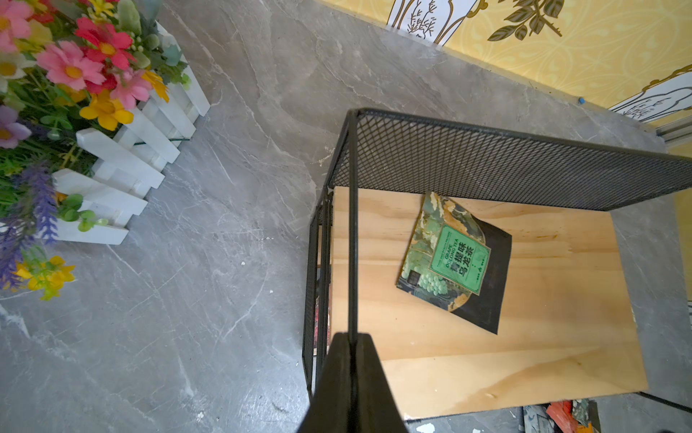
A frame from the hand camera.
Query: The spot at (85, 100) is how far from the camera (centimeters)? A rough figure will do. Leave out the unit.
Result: 19
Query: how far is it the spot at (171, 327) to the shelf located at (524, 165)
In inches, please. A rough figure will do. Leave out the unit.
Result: 15
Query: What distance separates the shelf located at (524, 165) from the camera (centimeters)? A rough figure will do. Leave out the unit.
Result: 16
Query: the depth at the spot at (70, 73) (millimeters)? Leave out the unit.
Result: 163
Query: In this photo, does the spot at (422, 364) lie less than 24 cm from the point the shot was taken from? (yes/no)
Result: Yes.
